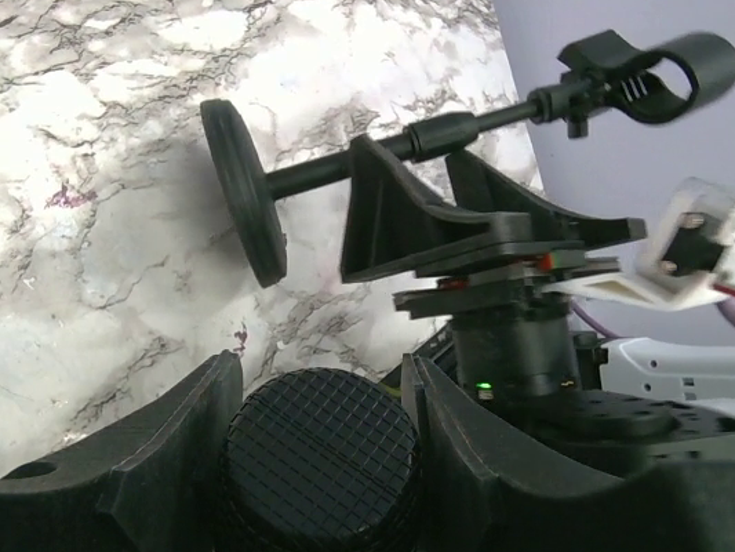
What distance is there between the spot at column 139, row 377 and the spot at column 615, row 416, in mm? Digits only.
246
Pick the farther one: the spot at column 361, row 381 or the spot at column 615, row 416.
spot at column 615, row 416
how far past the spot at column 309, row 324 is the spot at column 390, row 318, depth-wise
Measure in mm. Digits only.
69
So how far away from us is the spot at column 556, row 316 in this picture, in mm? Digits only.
257
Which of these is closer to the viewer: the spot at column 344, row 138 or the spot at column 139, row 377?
spot at column 139, row 377
